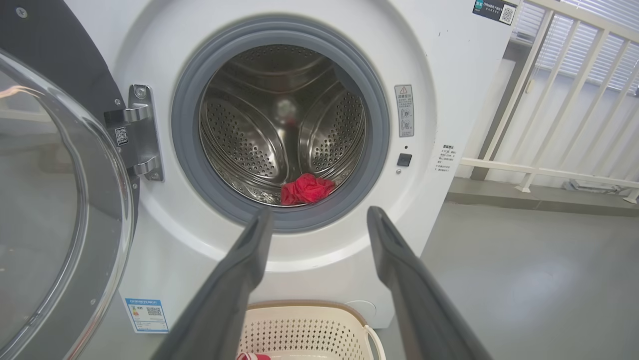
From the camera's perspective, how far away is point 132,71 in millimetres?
298

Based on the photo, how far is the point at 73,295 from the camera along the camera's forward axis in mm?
230

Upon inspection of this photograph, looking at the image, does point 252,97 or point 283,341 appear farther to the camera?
point 252,97

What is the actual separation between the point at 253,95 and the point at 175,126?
34.3 cm

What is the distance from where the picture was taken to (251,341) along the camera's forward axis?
1.577ft

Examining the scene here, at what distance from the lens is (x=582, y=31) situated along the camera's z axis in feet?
3.561

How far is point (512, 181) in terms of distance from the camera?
1.532 metres

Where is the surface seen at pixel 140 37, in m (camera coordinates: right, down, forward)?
(-0.214, -0.162, 0.282)

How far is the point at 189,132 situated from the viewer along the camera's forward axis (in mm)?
343

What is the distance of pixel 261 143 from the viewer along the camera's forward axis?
72.0 centimetres

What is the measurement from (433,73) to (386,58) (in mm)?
69

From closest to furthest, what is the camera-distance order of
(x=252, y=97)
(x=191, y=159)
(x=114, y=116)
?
(x=114, y=116) → (x=191, y=159) → (x=252, y=97)

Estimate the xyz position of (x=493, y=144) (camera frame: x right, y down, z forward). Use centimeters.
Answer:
(100.7, -16.3, 138.9)

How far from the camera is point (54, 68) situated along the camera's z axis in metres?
0.193

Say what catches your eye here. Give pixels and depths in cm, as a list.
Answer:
- white washing machine [449, 75]: 33.9 cm
- red garment [305, 188]: 48.3 cm

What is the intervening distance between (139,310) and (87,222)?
0.324 metres

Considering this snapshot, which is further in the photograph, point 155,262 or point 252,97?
point 252,97

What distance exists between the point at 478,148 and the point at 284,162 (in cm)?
124.9
